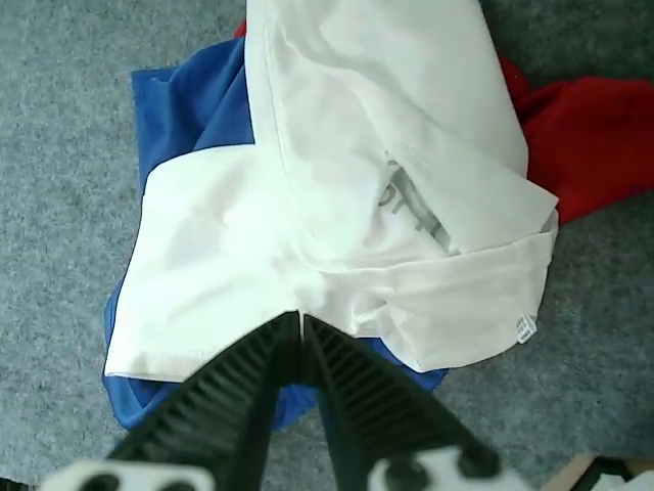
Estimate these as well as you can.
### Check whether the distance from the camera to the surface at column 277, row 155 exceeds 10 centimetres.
Yes

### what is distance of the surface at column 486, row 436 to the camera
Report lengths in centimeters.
The surface at column 486, row 436 lies at roughly 26.0 centimetres from the camera.

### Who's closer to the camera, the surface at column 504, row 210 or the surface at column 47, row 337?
Measured from the camera, the closer of the surface at column 504, row 210 and the surface at column 47, row 337 is the surface at column 504, row 210.

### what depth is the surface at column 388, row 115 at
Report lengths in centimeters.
The camera's distance to the surface at column 388, row 115 comes out to 21.4 centimetres.

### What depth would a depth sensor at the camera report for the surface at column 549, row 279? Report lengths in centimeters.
The camera depth at the surface at column 549, row 279 is 24.4 centimetres.

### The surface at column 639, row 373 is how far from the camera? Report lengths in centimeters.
Looking through the camera, the surface at column 639, row 373 is about 23.5 centimetres away.

